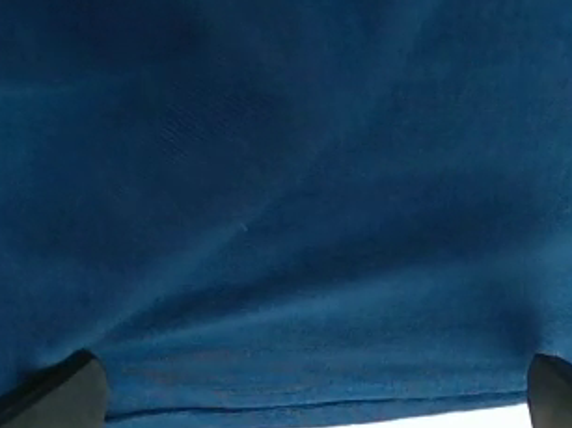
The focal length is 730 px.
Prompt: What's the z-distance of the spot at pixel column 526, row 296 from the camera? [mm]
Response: 135 mm

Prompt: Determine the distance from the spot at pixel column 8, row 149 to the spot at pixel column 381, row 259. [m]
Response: 0.064 m

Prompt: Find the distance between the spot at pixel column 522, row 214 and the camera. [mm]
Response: 123 mm

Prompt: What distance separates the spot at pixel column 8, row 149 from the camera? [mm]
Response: 118 mm

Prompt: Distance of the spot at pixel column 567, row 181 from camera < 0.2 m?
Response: Yes

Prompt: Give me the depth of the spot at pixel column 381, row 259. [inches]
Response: 5.0 in

